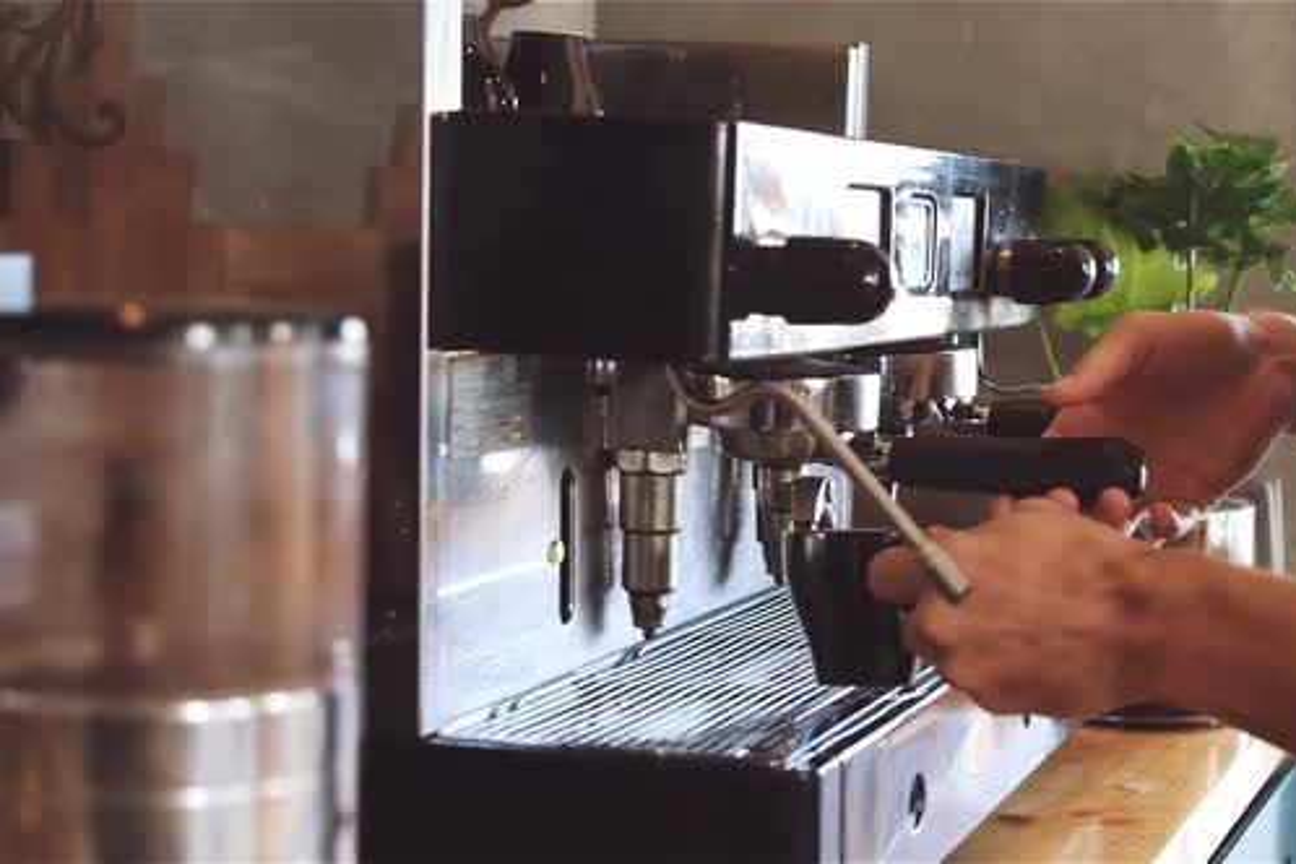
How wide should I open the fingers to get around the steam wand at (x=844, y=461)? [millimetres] 10 mm.
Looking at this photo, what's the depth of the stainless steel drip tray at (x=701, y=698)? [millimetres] 2348 mm.
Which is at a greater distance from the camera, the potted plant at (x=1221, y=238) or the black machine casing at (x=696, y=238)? The potted plant.
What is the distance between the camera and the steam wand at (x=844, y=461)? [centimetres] 199.4 cm.
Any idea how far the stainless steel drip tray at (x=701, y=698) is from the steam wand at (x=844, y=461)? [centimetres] 39.5 cm.
